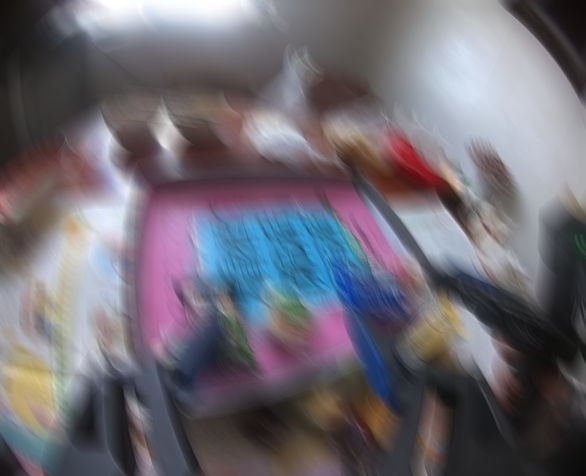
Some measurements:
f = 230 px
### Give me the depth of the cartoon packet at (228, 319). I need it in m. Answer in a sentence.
It's roughly 0.148 m from the lens.

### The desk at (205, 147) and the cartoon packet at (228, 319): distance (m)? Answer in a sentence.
They're about 0.313 m apart.

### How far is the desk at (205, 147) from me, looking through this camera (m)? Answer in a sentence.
It's 0.340 m away.

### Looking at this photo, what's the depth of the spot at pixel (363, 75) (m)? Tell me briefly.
1.021 m or so.

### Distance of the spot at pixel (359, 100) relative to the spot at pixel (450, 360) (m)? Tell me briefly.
Roughly 1.320 m in a straight line.

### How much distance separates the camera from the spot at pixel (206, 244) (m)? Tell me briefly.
Close to 0.206 m.

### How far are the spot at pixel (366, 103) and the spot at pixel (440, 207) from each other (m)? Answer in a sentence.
That's roughly 0.979 m.

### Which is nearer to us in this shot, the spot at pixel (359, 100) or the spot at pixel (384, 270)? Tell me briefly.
The spot at pixel (384, 270), it seems.

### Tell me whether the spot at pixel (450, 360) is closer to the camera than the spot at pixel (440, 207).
Yes

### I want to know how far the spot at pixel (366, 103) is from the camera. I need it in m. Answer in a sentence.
I'd say 1.042 m.

